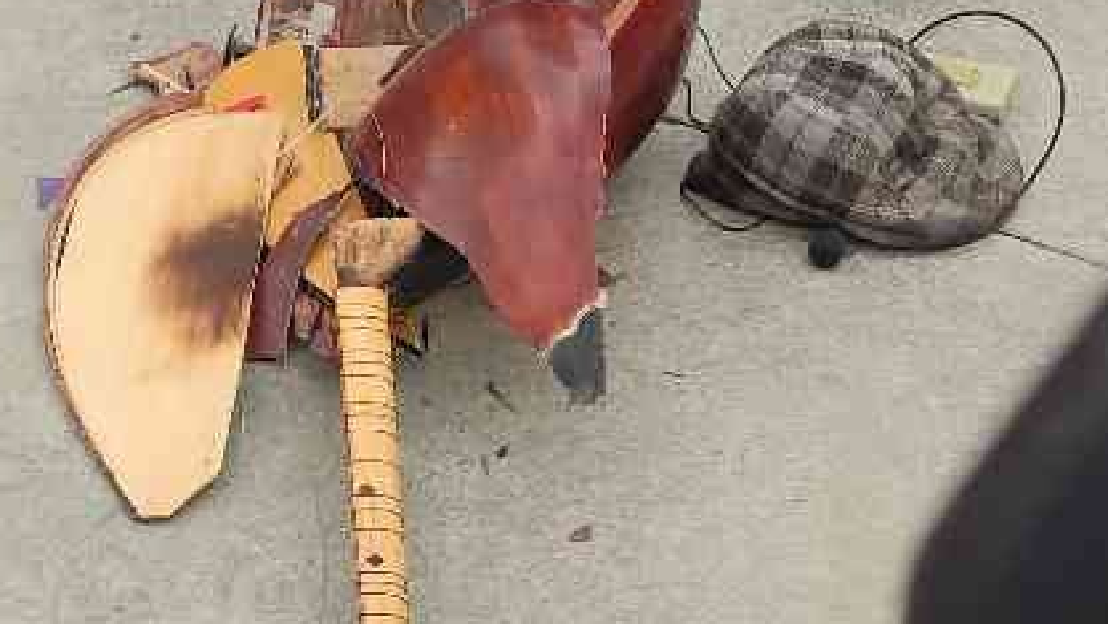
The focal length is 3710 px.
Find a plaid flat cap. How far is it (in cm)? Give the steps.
Location: (856, 147)
Endpoints: (713, 120), (1024, 171)
Apparent size = √((1024 − 713)² + (171 − 120)²) = 315 px
Real size ≈ 23.4 cm
Distance = focal length × real size ÷ apparent size = 3710 × 23.4 ÷ 315 = 275.6 cm
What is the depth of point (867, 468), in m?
2.597
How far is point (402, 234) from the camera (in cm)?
265.1
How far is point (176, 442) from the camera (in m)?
2.593
